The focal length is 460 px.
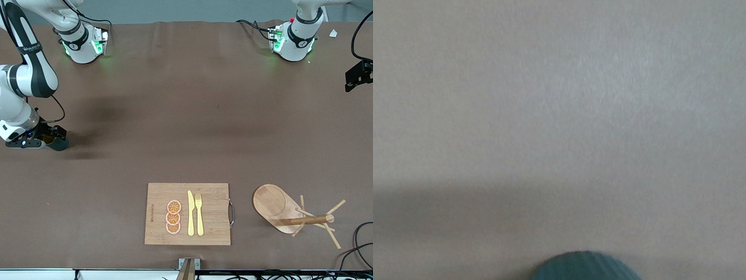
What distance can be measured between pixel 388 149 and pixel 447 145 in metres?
0.03

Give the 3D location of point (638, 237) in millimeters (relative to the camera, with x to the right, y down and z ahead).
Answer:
(43, 53, 248)

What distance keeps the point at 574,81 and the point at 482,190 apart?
0.246 ft

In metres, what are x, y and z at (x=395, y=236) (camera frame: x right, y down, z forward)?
(-0.089, 0.052, 0.242)

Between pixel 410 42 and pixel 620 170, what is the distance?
128 mm

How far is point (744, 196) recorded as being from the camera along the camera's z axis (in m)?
0.25

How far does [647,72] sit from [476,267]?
0.14 metres

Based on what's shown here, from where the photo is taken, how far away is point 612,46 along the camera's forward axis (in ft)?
0.81

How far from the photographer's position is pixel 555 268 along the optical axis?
22.5 cm

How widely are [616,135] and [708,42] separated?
67 millimetres

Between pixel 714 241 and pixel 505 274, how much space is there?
0.378ft

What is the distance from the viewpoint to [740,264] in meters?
0.25

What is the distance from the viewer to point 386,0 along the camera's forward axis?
24.3 centimetres

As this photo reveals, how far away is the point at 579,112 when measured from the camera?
0.811 feet

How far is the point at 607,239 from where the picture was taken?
248 mm

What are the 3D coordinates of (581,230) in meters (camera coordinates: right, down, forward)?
(0.012, 0.049, 0.247)

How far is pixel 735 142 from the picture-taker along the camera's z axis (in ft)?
0.82

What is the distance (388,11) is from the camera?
0.24 m
